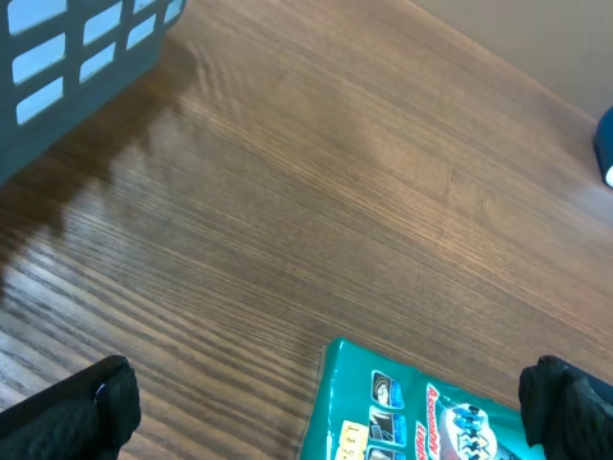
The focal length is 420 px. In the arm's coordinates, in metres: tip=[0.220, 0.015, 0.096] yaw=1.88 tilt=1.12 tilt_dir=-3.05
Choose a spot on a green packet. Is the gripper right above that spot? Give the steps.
Green packet: pixel (392, 414)
Going straight down, the gripper lands at: (229, 444)
Offset right in the picture ≈ 0.071 m
Offset up in the picture ≈ 0.015 m
Picture right, in the arm's axes = (cos(yaw), sin(yaw)) = (cos(1.88), sin(1.88)) = (-0.304, 0.953)
Picture up, in the arm's axes = (-sin(yaw), cos(yaw)) = (-0.953, -0.304)
Move = offset right × picture right + offset up × picture up = 0.071 × (-0.304, 0.953) + 0.015 × (-0.953, -0.304) = (-0.036, 0.063) m
Goal = tip + move = (0.220, 0.015) + (-0.036, 0.063) = (0.184, 0.078) m
Length of the move = √((-0.036)² + 0.063²) = 0.073 m
Lined up (within 0.02 m)? 0.073 ≥ 0.02, so no
